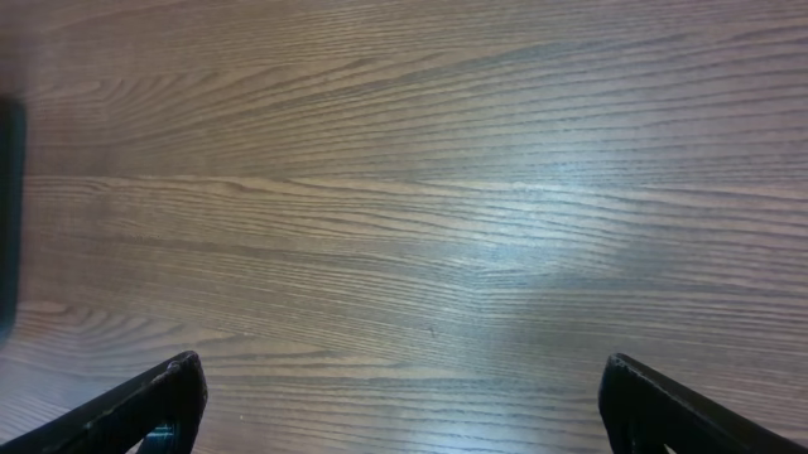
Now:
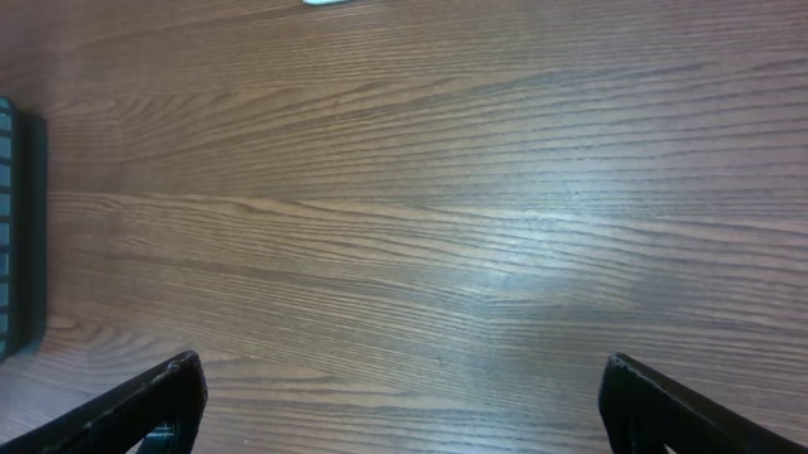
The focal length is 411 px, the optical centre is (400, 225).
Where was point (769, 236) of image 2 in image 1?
[747, 201]
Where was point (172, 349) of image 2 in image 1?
[166, 330]
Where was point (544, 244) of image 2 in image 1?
[532, 214]
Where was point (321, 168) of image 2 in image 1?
[311, 145]
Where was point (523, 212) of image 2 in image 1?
[511, 184]
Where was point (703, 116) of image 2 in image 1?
[686, 86]
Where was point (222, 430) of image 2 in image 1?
[218, 407]
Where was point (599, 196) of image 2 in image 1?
[585, 166]
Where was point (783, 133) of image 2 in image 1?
[761, 100]
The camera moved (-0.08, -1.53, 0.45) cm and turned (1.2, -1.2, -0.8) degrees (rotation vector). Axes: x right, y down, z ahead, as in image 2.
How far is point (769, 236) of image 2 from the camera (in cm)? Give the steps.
In image 1: (747, 201)
Lens distortion: small
With the camera's turn undone = (747, 201) rotated by (-1.2, 1.2, 0.8) degrees = (762, 214)
Disparity in y = 214 - 236 = -22 px
Pixels from centre = 214 - 225 = -11 px
Depth = (focal length * move down - pixels from centre * move ahead) / disparity = (411 * (-1.53) - (-11) * 0.45) / (-22) = (-628.83 - (-4.95)) / (-22) = -623.88 / (-22) = 28.4 cm
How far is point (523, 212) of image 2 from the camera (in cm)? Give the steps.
In image 1: (511, 184)
Lens distortion: small
With the camera's turn undone = (511, 184) rotated by (-1.2, 1.2, 0.8) degrees = (521, 194)
Disparity in y = 194 - 212 = -18 px
Pixels from centre = 194 - 225 = -31 px
Depth = (focal length * move down - pixels from centre * move ahead) / disparity = (411 * (-1.53) - (-31) * 0.45) / (-18) = (-628.83 - (-13.95)) / (-18) = -614.88 / (-18) = 34.2 cm
